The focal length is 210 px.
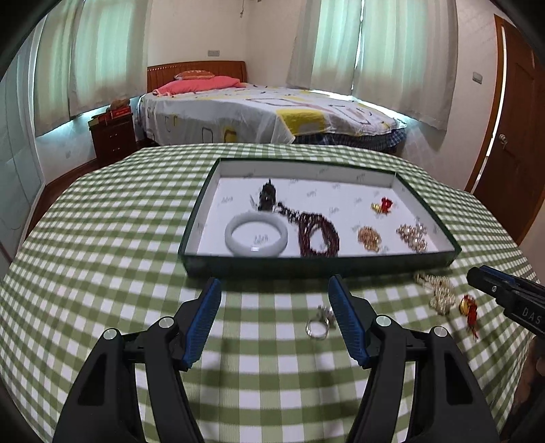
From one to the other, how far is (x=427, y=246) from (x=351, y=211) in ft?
0.42

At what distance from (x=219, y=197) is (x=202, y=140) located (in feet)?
2.38

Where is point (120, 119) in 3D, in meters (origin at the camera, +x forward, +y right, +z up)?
(1.346, -1.440, 1.008)

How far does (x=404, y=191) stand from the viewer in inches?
12.81

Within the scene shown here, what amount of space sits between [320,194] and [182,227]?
0.21 metres

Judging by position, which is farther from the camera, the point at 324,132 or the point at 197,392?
the point at 324,132

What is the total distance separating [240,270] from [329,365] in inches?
4.33

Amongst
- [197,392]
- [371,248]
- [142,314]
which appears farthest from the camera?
[371,248]

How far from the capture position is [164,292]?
0.17 m

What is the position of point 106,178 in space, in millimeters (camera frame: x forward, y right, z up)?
(335, -369, 108)

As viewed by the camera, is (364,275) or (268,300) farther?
(364,275)

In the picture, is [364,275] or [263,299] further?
[364,275]

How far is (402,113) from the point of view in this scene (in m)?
1.27

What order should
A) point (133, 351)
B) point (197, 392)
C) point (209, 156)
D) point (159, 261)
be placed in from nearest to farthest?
point (133, 351) < point (197, 392) < point (159, 261) < point (209, 156)

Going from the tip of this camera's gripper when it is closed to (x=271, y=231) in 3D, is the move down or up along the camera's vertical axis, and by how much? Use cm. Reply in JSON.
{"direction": "up", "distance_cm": 3.0}

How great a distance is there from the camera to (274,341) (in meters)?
0.15

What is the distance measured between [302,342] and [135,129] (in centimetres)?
244.4

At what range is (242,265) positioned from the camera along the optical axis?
174 millimetres

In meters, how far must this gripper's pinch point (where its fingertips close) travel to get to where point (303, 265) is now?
0.05

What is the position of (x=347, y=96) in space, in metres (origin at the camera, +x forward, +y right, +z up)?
(1.579, 0.669, 1.220)

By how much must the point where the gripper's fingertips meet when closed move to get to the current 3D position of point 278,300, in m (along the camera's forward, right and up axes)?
(0.048, 0.003, -0.029)

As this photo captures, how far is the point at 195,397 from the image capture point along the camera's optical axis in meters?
0.10

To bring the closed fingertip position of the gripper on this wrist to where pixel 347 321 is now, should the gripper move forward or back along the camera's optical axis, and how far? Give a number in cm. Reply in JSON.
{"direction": "back", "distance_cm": 4.7}

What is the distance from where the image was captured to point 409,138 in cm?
139.6

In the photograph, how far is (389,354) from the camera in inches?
2.15

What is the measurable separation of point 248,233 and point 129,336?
7.12 inches

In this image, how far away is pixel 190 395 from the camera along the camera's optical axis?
0.10 m
